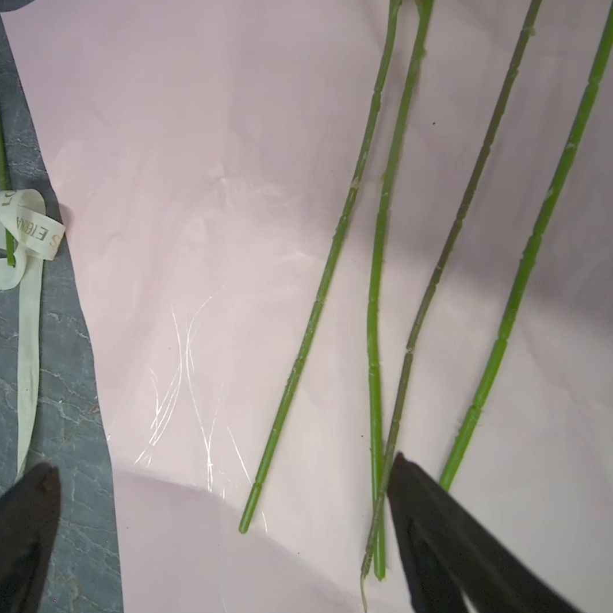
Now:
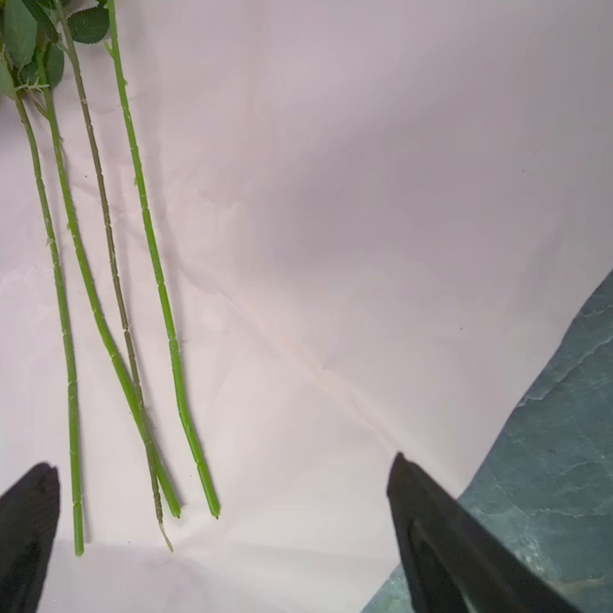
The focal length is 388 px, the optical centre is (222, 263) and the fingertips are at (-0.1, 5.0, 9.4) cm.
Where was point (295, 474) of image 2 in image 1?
out of view
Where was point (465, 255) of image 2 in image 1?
out of view
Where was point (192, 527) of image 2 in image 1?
[391, 597]
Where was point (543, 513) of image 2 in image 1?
out of view
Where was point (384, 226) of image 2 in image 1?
out of view
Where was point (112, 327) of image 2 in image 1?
[384, 333]
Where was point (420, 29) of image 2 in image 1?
out of view
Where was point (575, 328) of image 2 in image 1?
out of view
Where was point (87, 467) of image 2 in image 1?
[280, 454]
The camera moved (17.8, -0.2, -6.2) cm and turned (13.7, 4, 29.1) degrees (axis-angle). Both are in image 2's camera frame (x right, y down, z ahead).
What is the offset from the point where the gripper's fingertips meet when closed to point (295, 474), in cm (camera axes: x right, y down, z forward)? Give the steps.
In image 1: out of view, so can't triangulate
Depth ~ 22.4 cm
Right of the camera ~ 4.2 cm
Down from the camera ~ 11.4 cm
From the fingertips = (right, down, depth) - fingertips = (4.2, 11.4, 22.4) - (-0.1, 5.0, 9.4) = (4.3, 6.4, 13.0) cm
Between the fingers? no
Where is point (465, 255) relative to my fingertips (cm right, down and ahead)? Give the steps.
In image 1: out of view, so can't triangulate
Depth ~ 21.0 cm
Right of the camera = (x - centre x) * depth / focal length = (465 - 222) * 21.0 / 388 = 13.2 cm
Down from the camera = (y - centre y) * depth / focal length = (255 - 263) * 21.0 / 388 = -0.4 cm
From the fingertips = (right, down, depth) - fingertips = (13.2, -0.4, 21.0) - (-0.1, 5.0, 9.4) = (13.3, -5.4, 11.6) cm
Between the fingers? no
